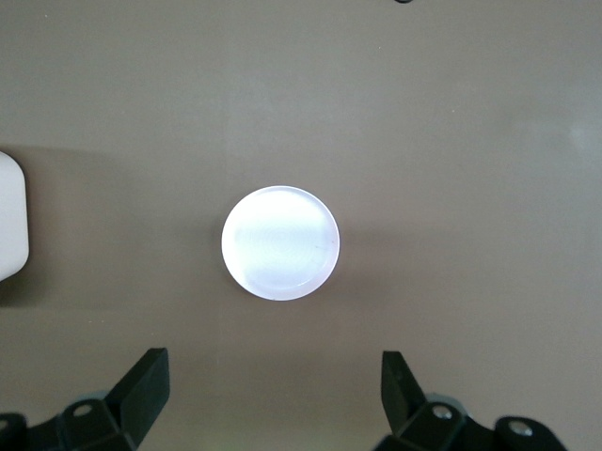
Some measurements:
Judging by the image, how wide do you think the pink plate is?
1. 38.0 centimeters
2. 18.7 centimeters
2
how far away is the pink plate at (280, 241) from the white box at (11, 216)
1. 75.2 centimeters
2. 39.1 centimeters
2
Tell me how far into the scene the pink plate sits, measured from the camera.
1. 58.7 centimeters
2. 311.9 centimeters
3. 178.8 centimeters
4. 102.5 centimeters
1
